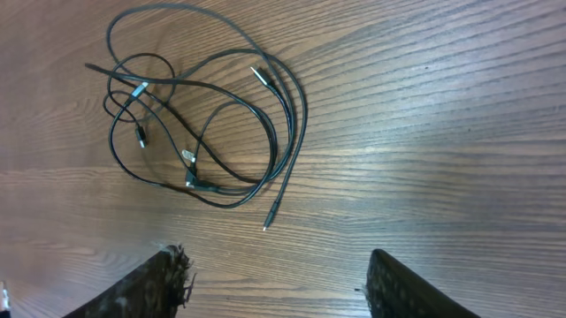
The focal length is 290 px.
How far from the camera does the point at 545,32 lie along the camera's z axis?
0.220 m

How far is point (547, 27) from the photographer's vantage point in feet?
0.718

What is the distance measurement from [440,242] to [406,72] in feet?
0.536

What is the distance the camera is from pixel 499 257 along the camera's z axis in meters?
0.249

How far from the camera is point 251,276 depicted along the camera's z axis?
1.245 ft

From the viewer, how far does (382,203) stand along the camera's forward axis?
29.1cm

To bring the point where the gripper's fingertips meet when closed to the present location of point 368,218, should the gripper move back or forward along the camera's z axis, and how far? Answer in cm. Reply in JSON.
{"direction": "forward", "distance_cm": 20.4}

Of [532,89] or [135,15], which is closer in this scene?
[532,89]

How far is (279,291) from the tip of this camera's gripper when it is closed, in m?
0.298

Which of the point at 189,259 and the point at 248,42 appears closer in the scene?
the point at 248,42

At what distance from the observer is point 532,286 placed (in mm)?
240

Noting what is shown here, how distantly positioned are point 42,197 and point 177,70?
1.610 feet

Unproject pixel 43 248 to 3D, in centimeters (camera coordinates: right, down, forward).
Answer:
(-54.3, 20.9, 65.2)

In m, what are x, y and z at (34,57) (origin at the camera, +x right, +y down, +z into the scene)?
(-0.501, -0.204, 0.580)

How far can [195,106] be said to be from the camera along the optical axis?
15.47 inches

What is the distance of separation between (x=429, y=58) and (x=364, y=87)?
61 millimetres

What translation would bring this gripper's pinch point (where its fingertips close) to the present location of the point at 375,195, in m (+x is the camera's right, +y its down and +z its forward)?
(0.097, 0.004, 0.198)

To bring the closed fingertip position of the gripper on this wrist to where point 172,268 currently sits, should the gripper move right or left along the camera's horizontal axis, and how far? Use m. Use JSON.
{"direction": "left", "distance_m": 0.030}

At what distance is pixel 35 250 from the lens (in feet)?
2.207

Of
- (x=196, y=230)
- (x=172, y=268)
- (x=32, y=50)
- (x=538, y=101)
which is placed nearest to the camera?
(x=172, y=268)

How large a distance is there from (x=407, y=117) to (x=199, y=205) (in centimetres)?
29.3

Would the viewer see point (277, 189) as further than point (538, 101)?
Yes

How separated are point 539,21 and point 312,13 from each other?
0.628 feet

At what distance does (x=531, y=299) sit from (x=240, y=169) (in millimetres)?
312

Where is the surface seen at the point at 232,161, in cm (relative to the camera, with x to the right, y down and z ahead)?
(-6.3, 0.5, 37.4)

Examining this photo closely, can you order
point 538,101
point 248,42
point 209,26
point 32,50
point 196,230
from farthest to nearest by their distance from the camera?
point 32,50, point 196,230, point 209,26, point 248,42, point 538,101

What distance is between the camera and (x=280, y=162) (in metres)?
0.336
